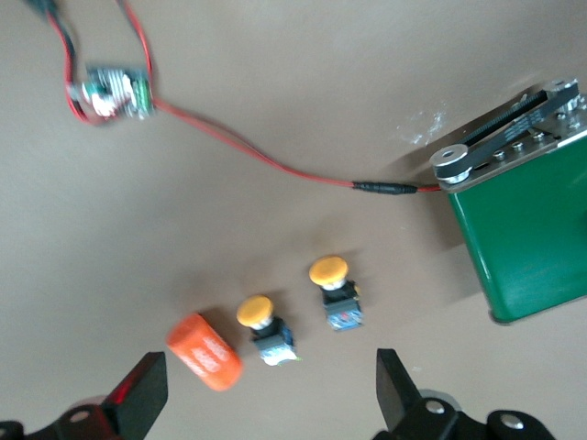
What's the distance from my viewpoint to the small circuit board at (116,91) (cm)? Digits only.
28.6
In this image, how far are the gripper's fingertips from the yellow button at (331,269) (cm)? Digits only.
19.5
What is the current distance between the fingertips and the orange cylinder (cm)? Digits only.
24.0
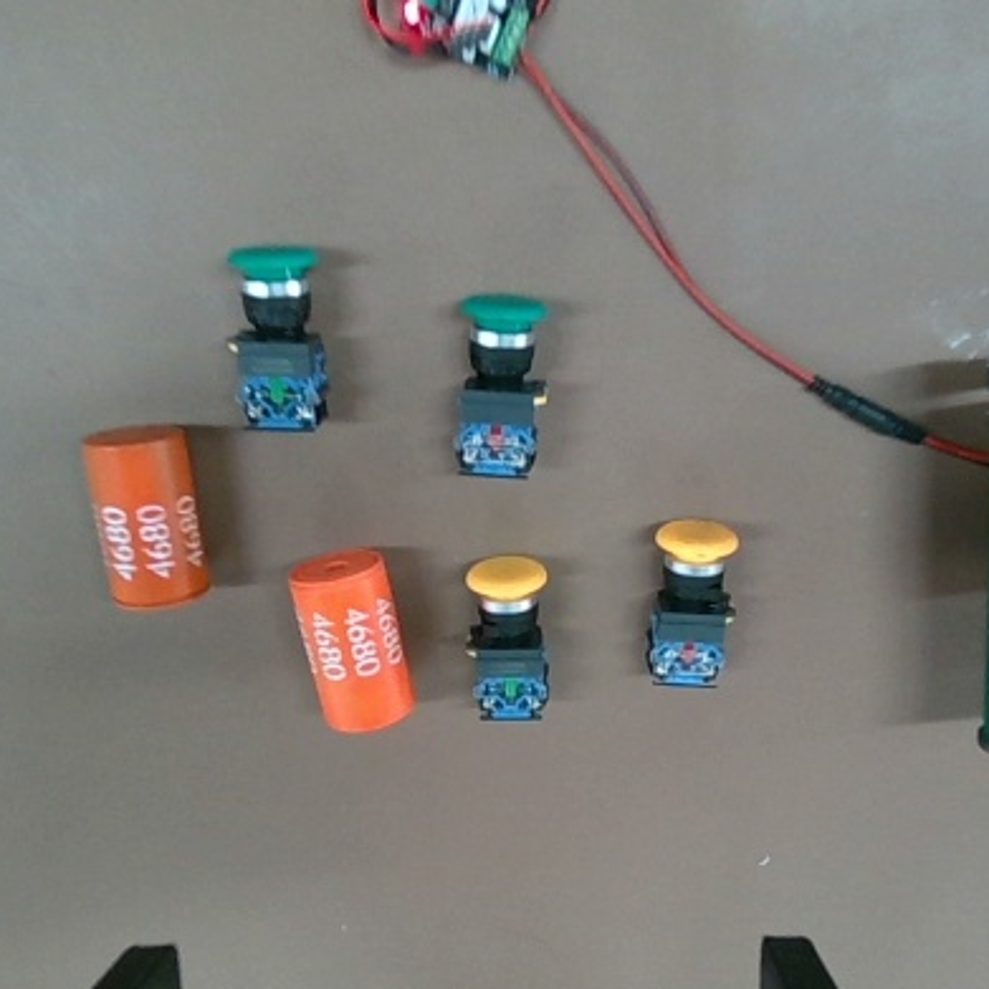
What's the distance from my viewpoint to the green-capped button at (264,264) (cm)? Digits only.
41.5
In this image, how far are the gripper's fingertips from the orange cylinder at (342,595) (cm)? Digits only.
31.1
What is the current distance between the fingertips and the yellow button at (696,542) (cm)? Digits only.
31.9
